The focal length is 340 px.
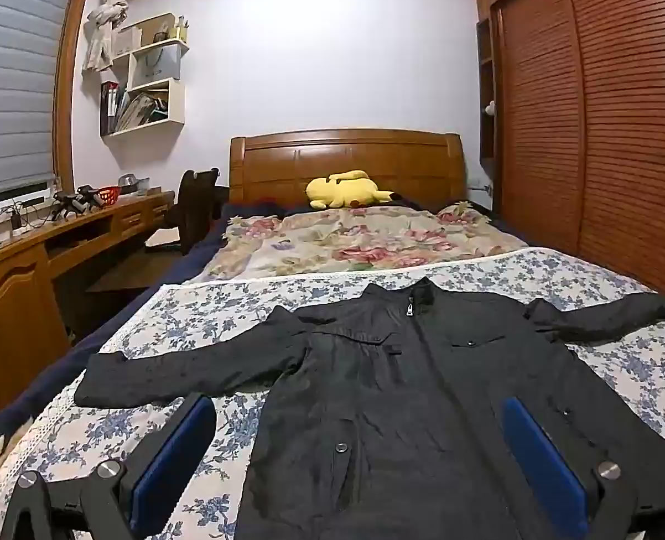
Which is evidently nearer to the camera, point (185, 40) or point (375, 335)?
point (375, 335)

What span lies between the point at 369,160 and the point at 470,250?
1.053 meters

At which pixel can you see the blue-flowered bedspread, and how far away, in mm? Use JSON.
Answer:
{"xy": [209, 312], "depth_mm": 765}

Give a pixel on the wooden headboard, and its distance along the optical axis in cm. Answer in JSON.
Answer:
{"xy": [343, 154], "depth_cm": 198.6}

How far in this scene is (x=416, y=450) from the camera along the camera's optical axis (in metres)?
0.334

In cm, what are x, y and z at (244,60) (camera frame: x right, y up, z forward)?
(-57.7, 134.7, 183.3)

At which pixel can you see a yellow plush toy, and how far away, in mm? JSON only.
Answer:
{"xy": [345, 190], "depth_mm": 1860}

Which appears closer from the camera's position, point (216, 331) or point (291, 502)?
point (291, 502)

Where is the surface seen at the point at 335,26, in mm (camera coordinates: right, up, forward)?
(-13, 1570, 1789)

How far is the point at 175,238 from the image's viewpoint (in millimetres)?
1622

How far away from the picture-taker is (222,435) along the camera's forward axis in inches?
15.14

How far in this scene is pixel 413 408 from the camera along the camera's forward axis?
0.400 meters

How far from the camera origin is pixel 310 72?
74.42 inches

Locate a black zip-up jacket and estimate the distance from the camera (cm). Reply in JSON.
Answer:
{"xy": [394, 417], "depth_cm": 38.7}

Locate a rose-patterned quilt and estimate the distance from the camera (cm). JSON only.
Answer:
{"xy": [360, 241], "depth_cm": 141.3}

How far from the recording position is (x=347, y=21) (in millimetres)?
1775

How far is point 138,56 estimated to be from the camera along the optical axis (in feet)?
5.215

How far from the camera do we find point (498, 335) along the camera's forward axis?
0.580 m

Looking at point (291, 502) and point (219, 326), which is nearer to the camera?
point (291, 502)

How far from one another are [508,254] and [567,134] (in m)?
0.671

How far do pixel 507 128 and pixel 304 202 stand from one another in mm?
1232

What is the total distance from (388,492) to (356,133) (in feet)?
6.596
